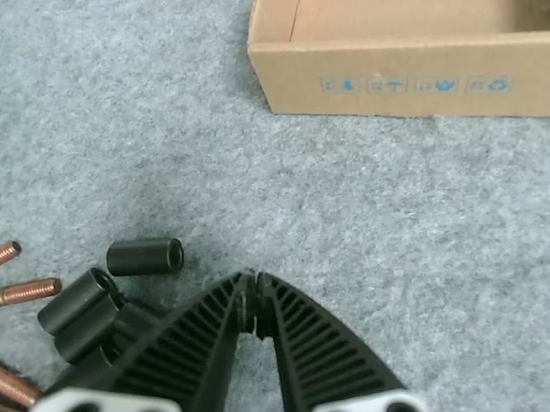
Question: How far from the camera would you say the surface at [264, 69] is?
Answer: 19.4 centimetres

Question: How far from the camera would you say the surface at [530, 134] is?
Answer: 19.0 centimetres

Question: How far from the camera would you say the surface at [282, 306] is?
Answer: 11.3 centimetres

Question: How far from the camera would you say the surface at [346, 175] is?
Answer: 20.4 centimetres

Question: How far from the camera would you say the surface at [304, 136] is?
Answer: 21.9 centimetres

Question: How far from the camera would you say the surface at [162, 69] is?
Answer: 26.6 centimetres

